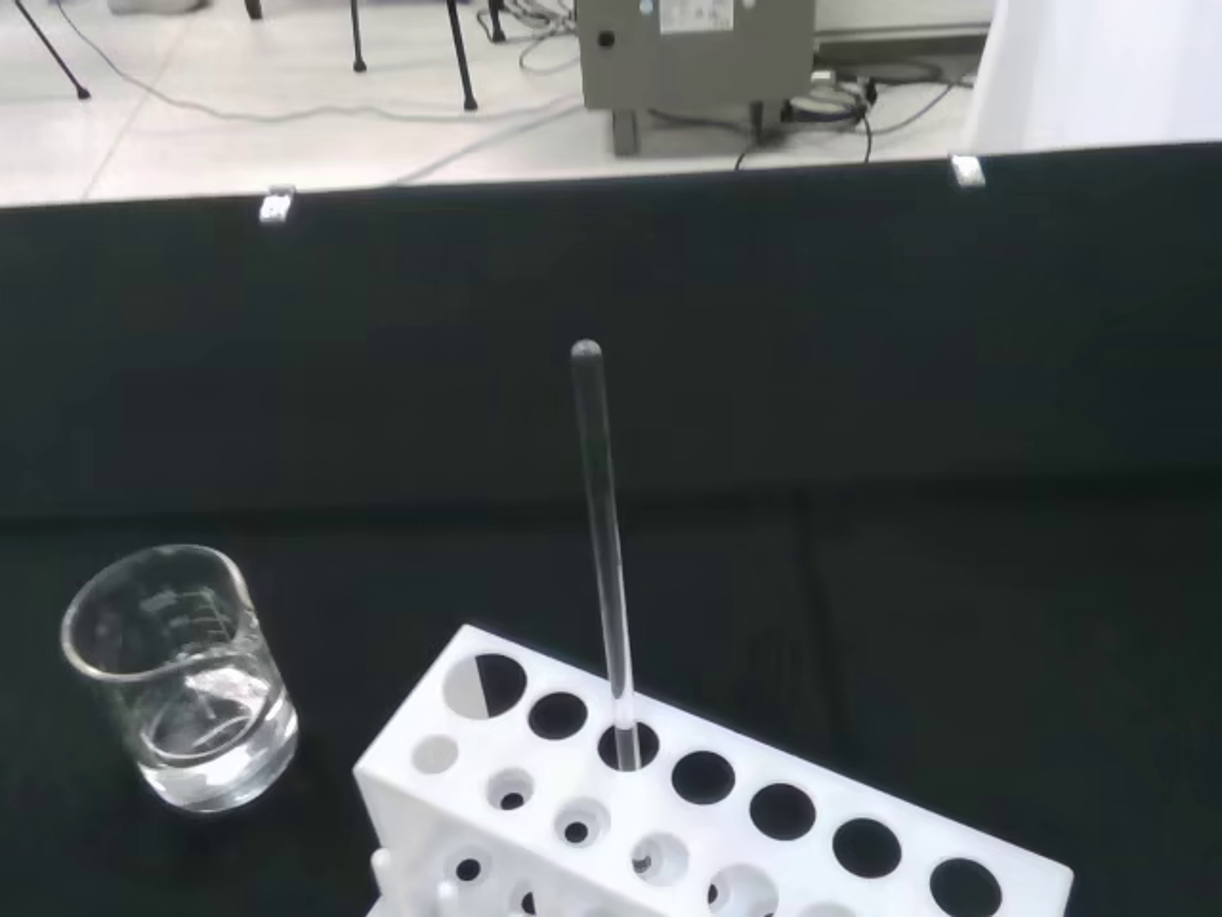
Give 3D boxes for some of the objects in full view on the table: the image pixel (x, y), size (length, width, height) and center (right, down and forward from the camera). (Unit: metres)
- glass beaker: [170, 640], [0.068, 0.065, 0.098], [-0.172, 0.094, 0.483] m

